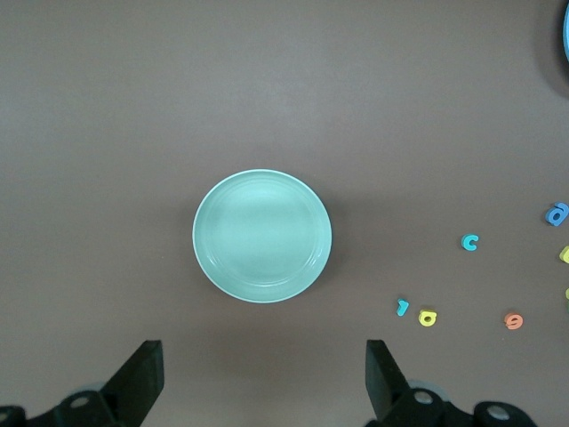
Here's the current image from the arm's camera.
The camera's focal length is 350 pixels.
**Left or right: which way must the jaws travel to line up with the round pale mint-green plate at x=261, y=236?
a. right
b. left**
b

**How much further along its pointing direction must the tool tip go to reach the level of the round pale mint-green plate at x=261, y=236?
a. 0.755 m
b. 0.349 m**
b

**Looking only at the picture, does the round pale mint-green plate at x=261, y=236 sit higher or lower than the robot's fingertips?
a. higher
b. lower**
a

